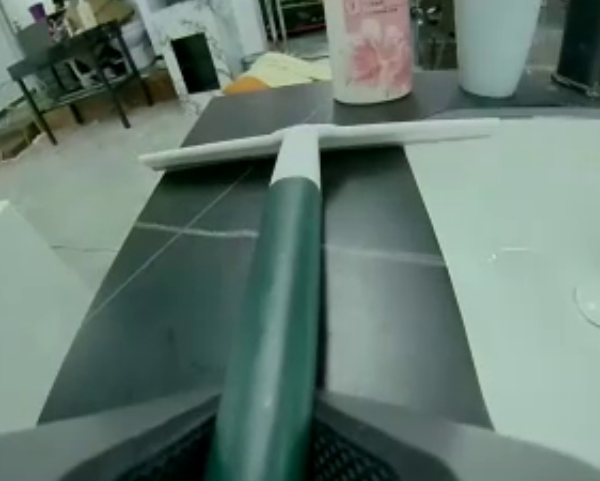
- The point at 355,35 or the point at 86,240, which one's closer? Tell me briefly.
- The point at 355,35, it seems.
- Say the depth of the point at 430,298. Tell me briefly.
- Roughly 0.14 metres from the viewpoint.
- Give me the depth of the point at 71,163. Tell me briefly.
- Its depth is about 2.18 metres.
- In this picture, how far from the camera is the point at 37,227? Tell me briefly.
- Roughly 1.63 metres.
